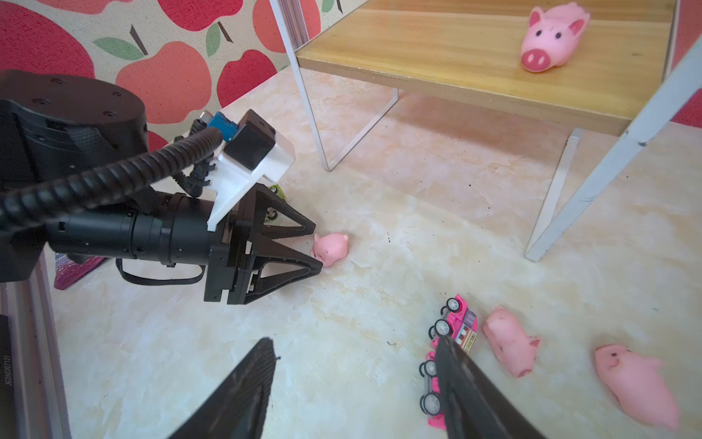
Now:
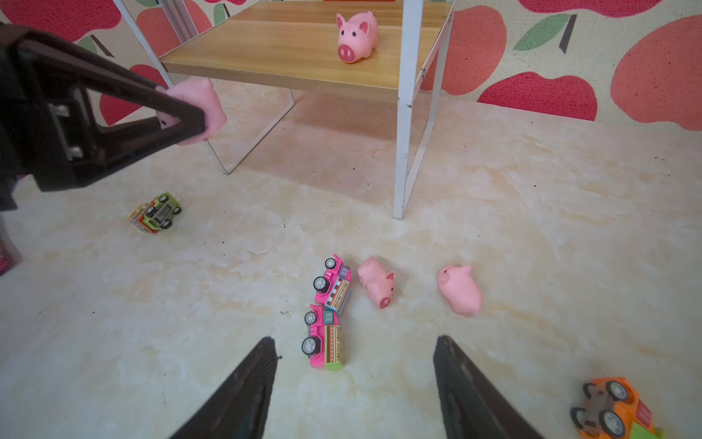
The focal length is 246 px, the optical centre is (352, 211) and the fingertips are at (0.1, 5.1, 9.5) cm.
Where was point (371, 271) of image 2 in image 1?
[509, 330]
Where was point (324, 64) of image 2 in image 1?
[492, 70]
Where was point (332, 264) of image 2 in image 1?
[455, 306]
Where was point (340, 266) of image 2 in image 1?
[465, 311]
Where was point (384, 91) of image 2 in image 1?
[602, 118]
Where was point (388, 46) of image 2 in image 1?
[588, 50]
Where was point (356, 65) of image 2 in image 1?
[543, 76]
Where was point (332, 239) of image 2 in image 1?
[445, 268]
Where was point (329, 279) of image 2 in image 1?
[453, 324]
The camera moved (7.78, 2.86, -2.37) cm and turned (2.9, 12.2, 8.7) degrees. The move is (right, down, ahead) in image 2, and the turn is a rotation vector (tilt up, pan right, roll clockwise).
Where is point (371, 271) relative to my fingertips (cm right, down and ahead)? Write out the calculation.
Match in image 1: (509, 330)
Lens distortion: small
Corrected for the turn = (509, 330) rotated by (-2.9, -12.2, -8.7) degrees = (461, 312)
Shift in x = 461 − 371 = 90 px
Pixels from centre = 461 − 352 = 109 px
Depth = (focal length × move right − pixels from centre × move ahead) ÷ shift = (246 × 7.78 − 109 × (-2.37)) ÷ 90 = (1913.88 − (-258.33)) ÷ 90 = 2172.21 ÷ 90 = 24.1 cm
Right of the camera ≈ 1.9 cm
Down from the camera ≈ 5.5 cm
Offset = (right, down, depth) − fingertips = (1.9, 5.5, 24.1) − (0.1, 5.1, 9.5) = (1.8, 0.4, 14.6) cm
Would the fingertips close on that exact spot? no
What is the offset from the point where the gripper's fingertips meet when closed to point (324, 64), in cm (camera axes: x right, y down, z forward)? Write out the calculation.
Match in image 1: (492, 70)
Lens distortion: small
Corrected for the turn = (492, 70) rotated by (-2.9, -12.2, -8.7) degrees = (408, 83)
Shift in x = 408 − 324 = 84 px
Pixels from centre = 408 − 352 = 56 px
Depth = (focal length × move right − pixels from centre × move ahead) ÷ shift = (246 × 7.78 − 56 × (-2.37)) ÷ 84 = (1913.88 − (-132.72)) ÷ 84 = 2046.6 ÷ 84 = 24.4 cm
Right of the camera ≈ -2.8 cm
Down from the camera ≈ -13.7 cm
Offset = (right, down, depth) − fingertips = (-2.8, -13.7, 24.4) − (0.1, 5.1, 9.5) = (-2.9, -18.8, 14.9) cm
Would the fingertips close on that exact spot? no
